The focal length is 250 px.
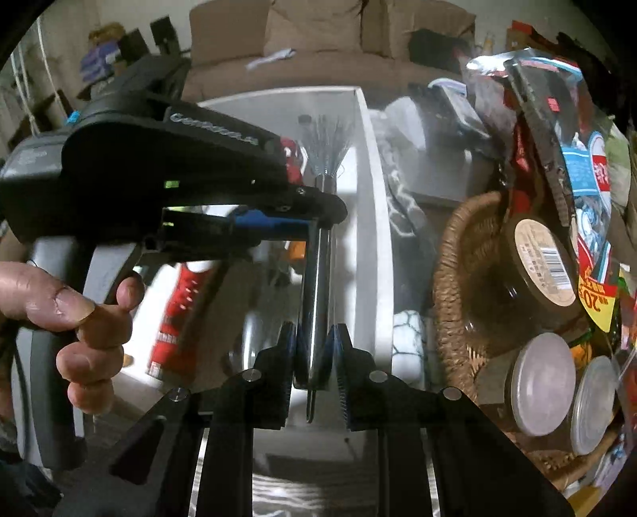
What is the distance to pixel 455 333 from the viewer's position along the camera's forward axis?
0.130 meters

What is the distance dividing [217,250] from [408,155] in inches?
9.20

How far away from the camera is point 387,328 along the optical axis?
0.105 meters

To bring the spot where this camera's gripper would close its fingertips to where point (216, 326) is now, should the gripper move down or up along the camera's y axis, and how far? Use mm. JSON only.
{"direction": "down", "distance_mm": 21}

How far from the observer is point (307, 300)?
124 millimetres

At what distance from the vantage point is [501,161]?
7.57 inches

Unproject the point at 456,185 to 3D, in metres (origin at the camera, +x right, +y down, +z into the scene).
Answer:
(0.173, -0.094, 0.248)

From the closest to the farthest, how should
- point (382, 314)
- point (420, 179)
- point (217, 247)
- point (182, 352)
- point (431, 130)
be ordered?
1. point (382, 314)
2. point (217, 247)
3. point (182, 352)
4. point (431, 130)
5. point (420, 179)

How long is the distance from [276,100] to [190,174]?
11.43 inches

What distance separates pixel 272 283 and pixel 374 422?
0.177 meters

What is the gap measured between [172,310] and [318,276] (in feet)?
0.542

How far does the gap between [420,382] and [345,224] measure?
0.175 m

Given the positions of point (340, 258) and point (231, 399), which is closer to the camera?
point (231, 399)

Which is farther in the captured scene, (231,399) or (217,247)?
(217,247)

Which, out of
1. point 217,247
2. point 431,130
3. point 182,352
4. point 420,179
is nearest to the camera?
point 217,247

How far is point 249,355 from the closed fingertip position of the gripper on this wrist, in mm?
94

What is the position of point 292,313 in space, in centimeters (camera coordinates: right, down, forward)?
(-1.8, 4.3, 21.1)

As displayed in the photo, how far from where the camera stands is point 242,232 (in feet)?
0.476

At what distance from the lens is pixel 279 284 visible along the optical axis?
226mm

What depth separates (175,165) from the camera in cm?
6.8

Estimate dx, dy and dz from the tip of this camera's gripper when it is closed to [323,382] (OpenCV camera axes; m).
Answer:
(0.004, 0.020, -0.023)

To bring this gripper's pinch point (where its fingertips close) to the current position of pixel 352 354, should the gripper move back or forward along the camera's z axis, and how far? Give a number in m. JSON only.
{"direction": "back", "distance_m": 0.034}

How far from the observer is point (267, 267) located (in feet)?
0.768

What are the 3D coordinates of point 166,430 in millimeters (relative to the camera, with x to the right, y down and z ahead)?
(-41, 47, 48)

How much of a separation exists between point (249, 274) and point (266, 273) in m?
0.017

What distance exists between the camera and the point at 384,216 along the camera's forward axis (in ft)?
0.456

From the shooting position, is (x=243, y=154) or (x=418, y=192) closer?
(x=243, y=154)
